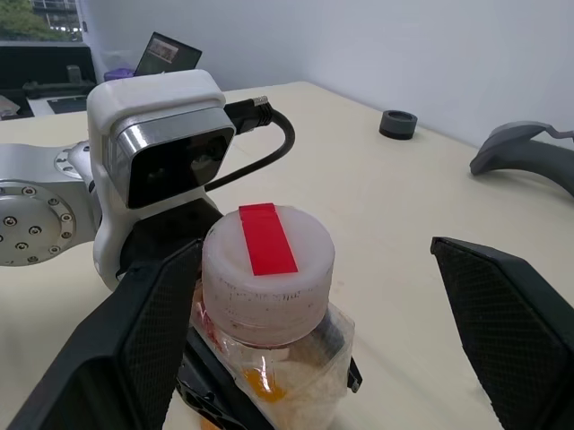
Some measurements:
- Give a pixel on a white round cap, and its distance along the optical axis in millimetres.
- column 265, row 306, 93mm
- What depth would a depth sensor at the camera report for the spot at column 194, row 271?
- 98mm
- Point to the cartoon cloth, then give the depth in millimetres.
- no cartoon cloth visible
